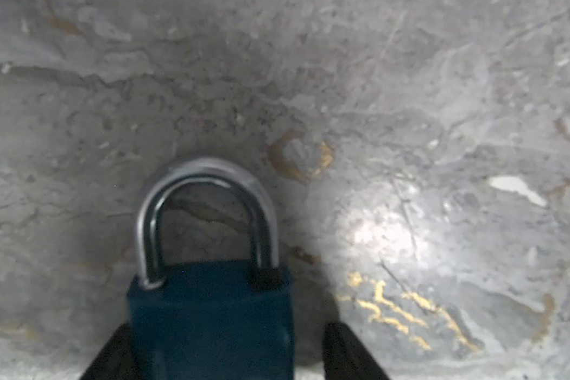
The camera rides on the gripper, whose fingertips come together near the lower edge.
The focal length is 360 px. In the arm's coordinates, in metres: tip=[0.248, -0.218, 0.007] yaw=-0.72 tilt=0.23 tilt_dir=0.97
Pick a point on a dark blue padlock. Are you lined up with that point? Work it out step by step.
Dark blue padlock: pixel (211, 344)
Spot straight below the gripper: (230, 352)
Offset right in the image: about -0.004 m
Offset up in the image: about 0.012 m
Image right, in the arm's axes = (cos(yaw), sin(yaw)) = (cos(-0.72), sin(-0.72)) = (0.752, -0.659)
Image up, in the arm's axes = (-sin(yaw), cos(yaw)) = (0.659, 0.752)
Move = offset right * image right + offset up * image up = -0.004 * (0.752, -0.659) + 0.012 * (0.659, 0.752) = (0.005, 0.012) m
Target = tip + move = (0.248, -0.218) + (0.005, 0.012) = (0.253, -0.206) m
Length of the move = sqrt(0.005^2 + 0.012^2) = 0.013 m
Lined up (within 0.02 m)? 0.013 < 0.02, so yes
